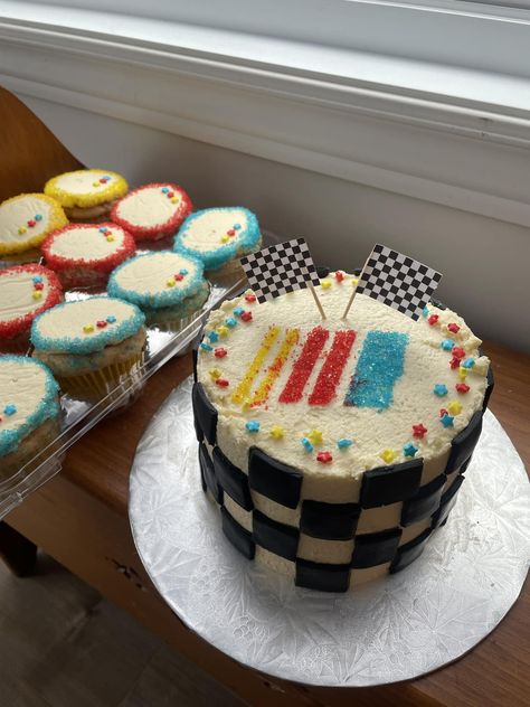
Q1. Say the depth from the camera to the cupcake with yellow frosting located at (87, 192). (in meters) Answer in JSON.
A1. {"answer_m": 0.761}

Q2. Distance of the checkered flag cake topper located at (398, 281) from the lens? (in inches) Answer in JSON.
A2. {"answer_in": 20.7}

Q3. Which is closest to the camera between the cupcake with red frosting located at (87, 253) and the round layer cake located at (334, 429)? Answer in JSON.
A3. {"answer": "round layer cake"}

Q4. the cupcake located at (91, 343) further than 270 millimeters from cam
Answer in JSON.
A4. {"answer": true}

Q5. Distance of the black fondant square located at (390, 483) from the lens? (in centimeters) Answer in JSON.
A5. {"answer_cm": 46.7}

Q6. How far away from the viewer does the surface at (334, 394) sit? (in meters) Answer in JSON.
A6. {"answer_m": 0.508}

